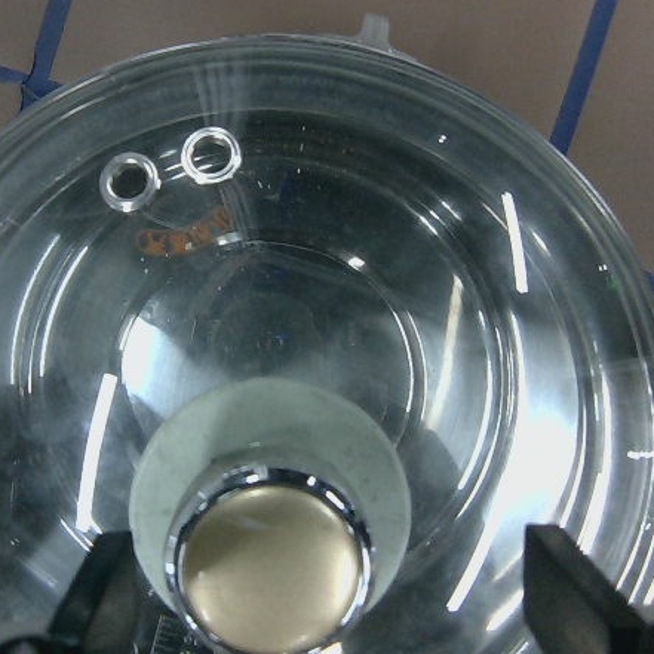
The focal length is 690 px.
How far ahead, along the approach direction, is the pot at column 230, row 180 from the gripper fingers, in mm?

59mm

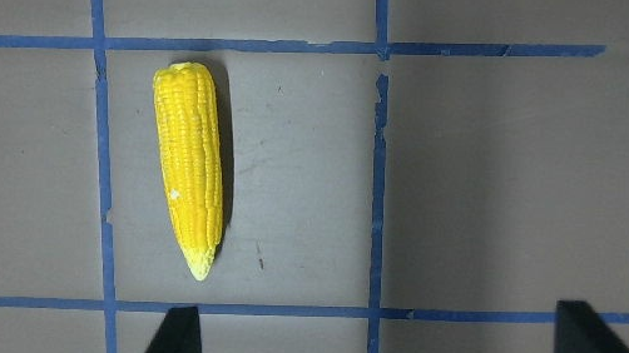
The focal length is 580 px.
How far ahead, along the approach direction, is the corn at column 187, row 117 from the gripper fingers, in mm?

301mm

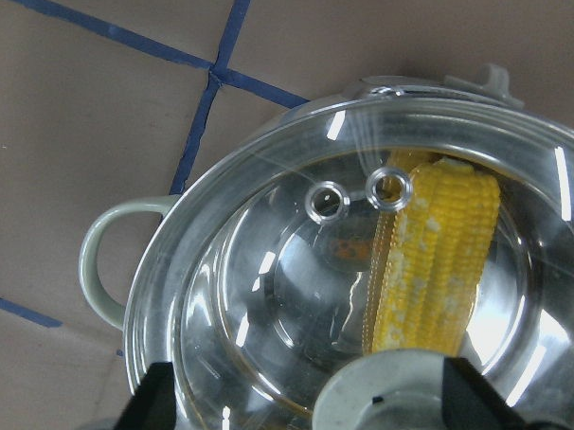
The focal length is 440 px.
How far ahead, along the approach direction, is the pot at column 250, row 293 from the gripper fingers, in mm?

128mm

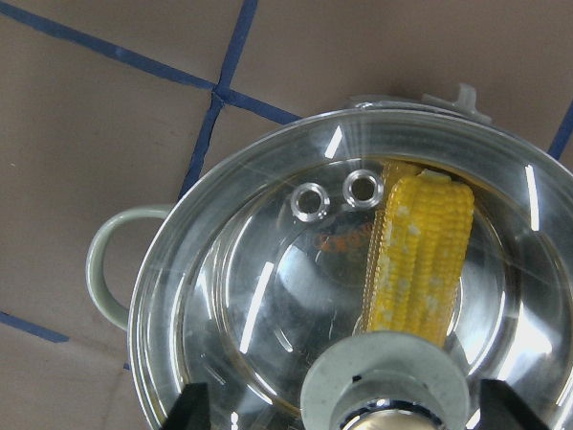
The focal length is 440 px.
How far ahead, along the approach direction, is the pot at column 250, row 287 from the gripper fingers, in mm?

150mm

